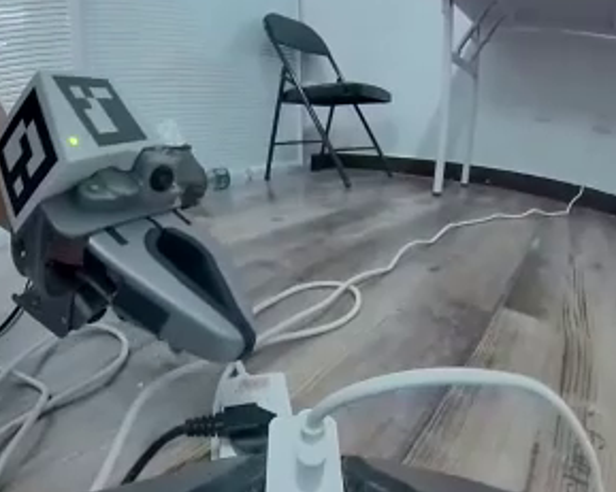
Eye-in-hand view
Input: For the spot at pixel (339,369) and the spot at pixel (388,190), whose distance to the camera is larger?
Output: spot at pixel (388,190)
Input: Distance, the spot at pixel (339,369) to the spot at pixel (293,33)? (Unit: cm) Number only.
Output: 168.7
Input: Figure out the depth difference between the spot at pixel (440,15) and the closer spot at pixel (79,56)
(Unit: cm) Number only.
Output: 43.9
